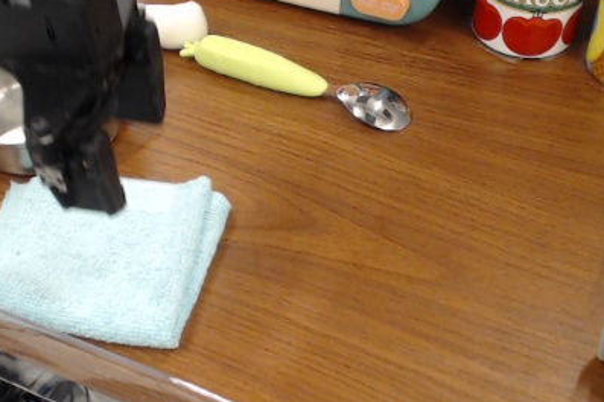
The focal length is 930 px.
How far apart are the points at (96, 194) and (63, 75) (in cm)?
4.7
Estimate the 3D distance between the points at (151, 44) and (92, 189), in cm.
7.3
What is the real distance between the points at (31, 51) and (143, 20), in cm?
6.2
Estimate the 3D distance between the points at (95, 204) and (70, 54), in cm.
6.6
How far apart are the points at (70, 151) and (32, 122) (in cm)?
1.9
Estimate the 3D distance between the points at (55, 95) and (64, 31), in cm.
2.4
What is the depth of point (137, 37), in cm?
39.4
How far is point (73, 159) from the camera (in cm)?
34.9
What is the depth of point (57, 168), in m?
0.344
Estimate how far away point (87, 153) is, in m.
0.345
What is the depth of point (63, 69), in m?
0.353
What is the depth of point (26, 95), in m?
0.344
